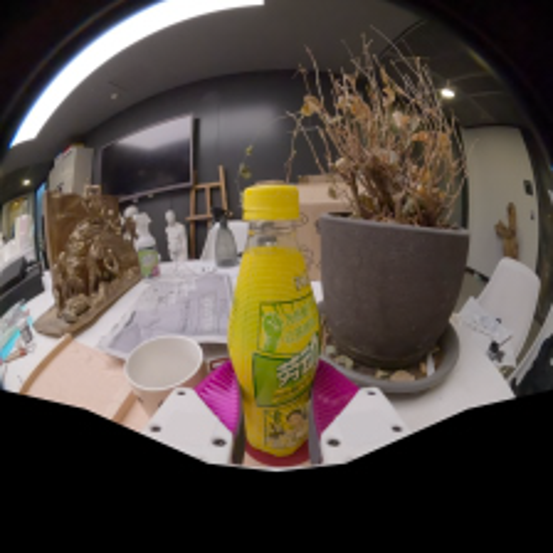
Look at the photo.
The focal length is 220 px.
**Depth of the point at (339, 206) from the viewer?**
about 509 mm

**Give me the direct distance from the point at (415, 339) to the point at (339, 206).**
about 391 mm

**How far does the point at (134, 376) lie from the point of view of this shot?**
about 162 mm

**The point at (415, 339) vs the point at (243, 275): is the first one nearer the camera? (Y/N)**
N

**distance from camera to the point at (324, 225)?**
about 256 mm

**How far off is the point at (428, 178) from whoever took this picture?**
about 192 mm

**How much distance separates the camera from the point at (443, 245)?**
about 164 mm

